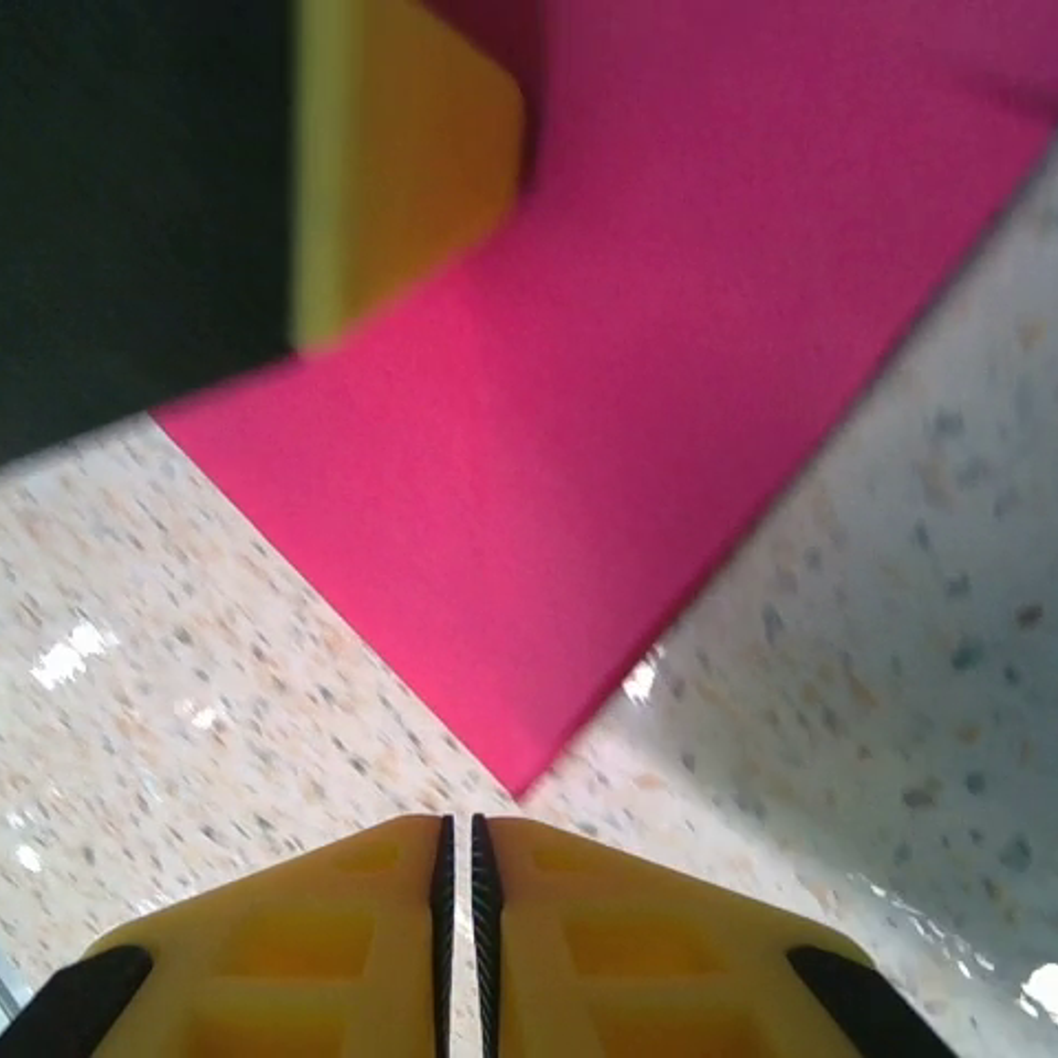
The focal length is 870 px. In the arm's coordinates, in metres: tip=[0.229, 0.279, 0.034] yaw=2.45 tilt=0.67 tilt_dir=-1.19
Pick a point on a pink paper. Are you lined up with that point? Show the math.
Pink paper: pixel (527, 461)
Going straight down, the gripper lands at: (583, 766)
Error right in the picture ≈ -0.008 m
Error up in the picture ≈ 0.041 m
Picture right, in the arm's axes = (cos(yaw), sin(yaw)) = (cos(2.45), sin(2.45)) = (-0.770, 0.638)
Picture up, in the arm's axes = (-sin(yaw), cos(yaw)) = (-0.638, -0.770)
Move = error right · picture right + error up · picture up = -0.008 · (-0.770, 0.638) + 0.041 · (-0.638, -0.770) = (-0.020, -0.037) m
Target = tip + move = (0.229, 0.279) + (-0.020, -0.037) = (0.209, 0.242) m
Distance to move = √((-0.020)² + (-0.037)²) = 0.042 m
Lined up (within 0.02 m)? 0.042 ≥ 0.02, so no
